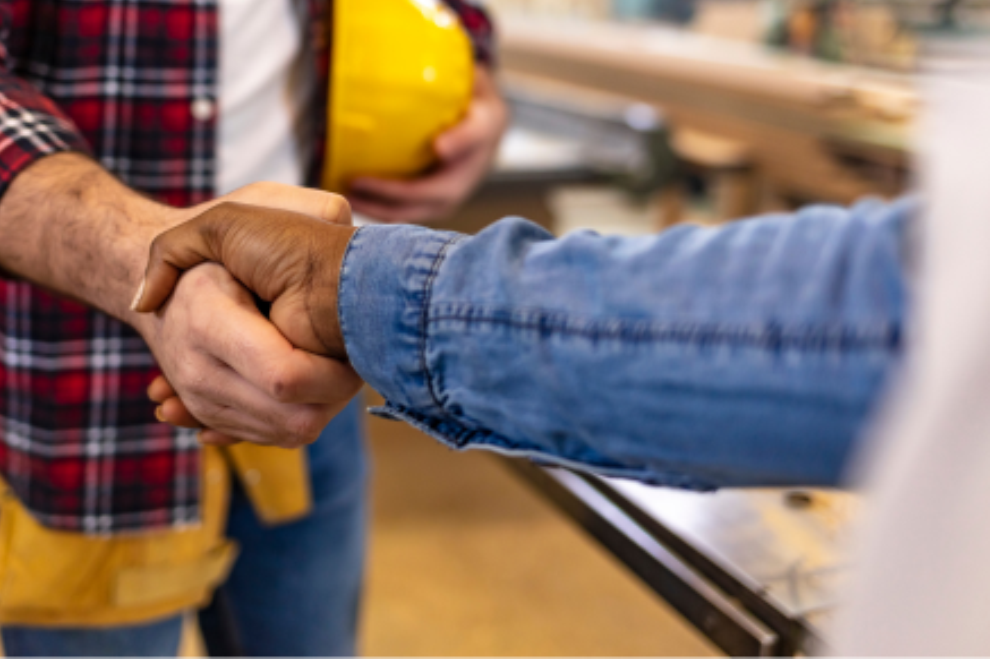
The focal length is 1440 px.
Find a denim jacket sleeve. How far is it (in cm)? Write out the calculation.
Pixel: (639, 340)
Endpoints: (345, 336), (902, 340)
Span in the image = √((902 − 345)² + (340 − 336)²) = 557 px
Physical span ≈ 31.0 cm
Distance from the camera = focal length × physical span / span in the image = 1440 × 31.0 / 557 = 80.1 cm
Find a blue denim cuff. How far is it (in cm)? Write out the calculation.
Pixel: (393, 309)
Endpoints: (390, 225), (393, 401)
Span in the image = √((393 − 390)² + (401 − 225)²) = 176 px
Physical span ≈ 11.0 cm
Distance from the camera = focal length × physical span / span in the image = 1440 × 11.0 / 176 = 90.0 cm
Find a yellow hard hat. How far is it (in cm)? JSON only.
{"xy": [390, 75], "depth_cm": 133.5}
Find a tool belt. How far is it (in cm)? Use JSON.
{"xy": [91, 558], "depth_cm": 124.1}
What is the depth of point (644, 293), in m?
0.798
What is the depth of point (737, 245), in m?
0.787
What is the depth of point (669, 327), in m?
0.787
